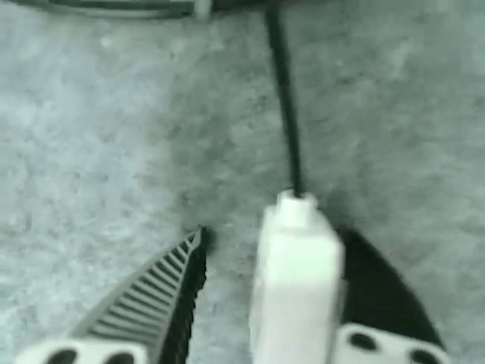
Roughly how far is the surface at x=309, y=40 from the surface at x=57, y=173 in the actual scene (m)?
0.096 meters

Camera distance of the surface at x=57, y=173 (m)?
0.122 meters

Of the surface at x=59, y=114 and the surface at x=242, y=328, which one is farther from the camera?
The surface at x=242, y=328

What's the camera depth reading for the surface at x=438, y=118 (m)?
0.114 meters

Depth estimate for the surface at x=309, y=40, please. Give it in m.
0.105 meters

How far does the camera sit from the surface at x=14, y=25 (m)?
0.102 meters

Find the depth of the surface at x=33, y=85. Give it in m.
0.110 meters

